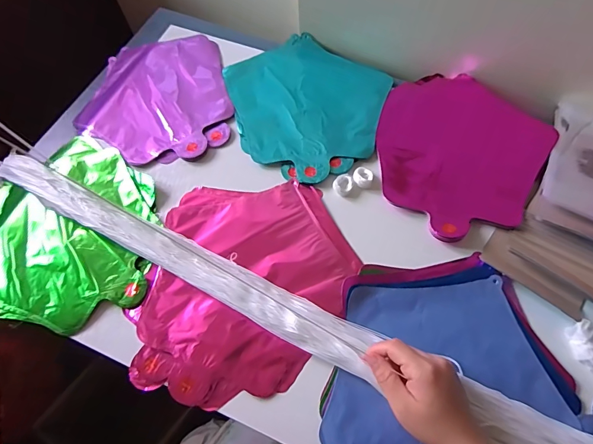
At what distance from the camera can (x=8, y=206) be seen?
0.502 meters

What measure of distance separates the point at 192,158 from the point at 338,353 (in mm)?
314

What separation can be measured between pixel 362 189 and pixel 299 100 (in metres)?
0.170

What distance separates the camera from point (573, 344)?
394 mm

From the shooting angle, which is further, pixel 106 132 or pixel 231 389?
pixel 106 132

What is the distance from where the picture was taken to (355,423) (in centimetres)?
37.4

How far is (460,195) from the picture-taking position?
46.8 centimetres

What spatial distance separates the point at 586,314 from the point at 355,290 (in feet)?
0.825

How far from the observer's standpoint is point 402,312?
41.9cm

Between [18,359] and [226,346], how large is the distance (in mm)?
656

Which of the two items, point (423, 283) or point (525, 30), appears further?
point (525, 30)

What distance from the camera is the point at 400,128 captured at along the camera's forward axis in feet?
1.707

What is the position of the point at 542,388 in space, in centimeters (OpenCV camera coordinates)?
(24.8, 16.8, 38.0)

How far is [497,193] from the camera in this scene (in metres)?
0.466

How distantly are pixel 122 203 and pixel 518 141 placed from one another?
51.3 cm

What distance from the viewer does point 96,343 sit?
416 mm

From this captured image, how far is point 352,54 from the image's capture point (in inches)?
26.06

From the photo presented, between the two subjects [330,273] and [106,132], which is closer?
[330,273]

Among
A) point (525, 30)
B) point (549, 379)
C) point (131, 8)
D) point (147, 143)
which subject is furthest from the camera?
point (131, 8)

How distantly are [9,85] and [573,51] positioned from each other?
1.131 metres

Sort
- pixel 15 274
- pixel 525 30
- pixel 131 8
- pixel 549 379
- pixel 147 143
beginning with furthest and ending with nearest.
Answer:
pixel 131 8, pixel 525 30, pixel 147 143, pixel 15 274, pixel 549 379

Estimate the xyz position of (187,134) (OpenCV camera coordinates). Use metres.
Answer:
(-0.151, -0.122, 0.535)

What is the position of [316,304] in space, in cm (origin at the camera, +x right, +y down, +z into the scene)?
(2.2, 9.1, 42.0)
